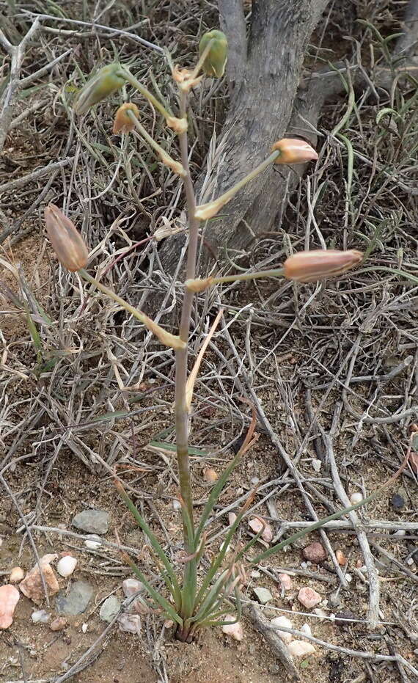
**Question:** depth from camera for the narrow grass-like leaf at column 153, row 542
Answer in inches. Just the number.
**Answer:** 12.4

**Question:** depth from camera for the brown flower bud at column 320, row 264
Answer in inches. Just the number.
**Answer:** 10.4

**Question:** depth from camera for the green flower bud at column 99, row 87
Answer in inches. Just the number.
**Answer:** 10.7

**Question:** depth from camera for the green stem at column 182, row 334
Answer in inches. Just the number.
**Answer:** 11.3

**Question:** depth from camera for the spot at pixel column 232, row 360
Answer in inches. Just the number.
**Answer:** 16.9

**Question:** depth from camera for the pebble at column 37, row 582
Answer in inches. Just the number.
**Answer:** 14.2

